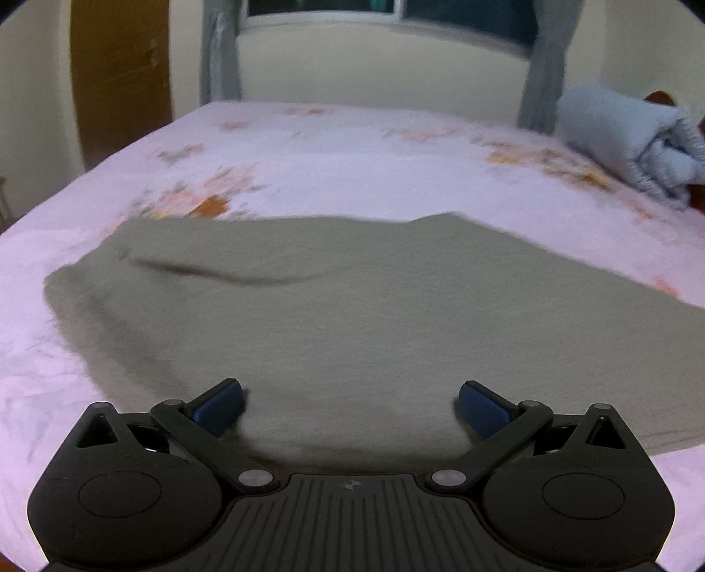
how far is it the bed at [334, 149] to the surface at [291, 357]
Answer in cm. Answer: Looks like 47.2 cm.
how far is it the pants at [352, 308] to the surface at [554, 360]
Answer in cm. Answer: Looks like 14.6 cm.
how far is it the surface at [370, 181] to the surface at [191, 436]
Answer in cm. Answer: Looks like 40.8 cm.
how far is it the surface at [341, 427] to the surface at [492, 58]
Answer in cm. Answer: Looks like 188.1 cm.
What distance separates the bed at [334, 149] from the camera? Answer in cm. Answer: About 54.2 cm from the camera.
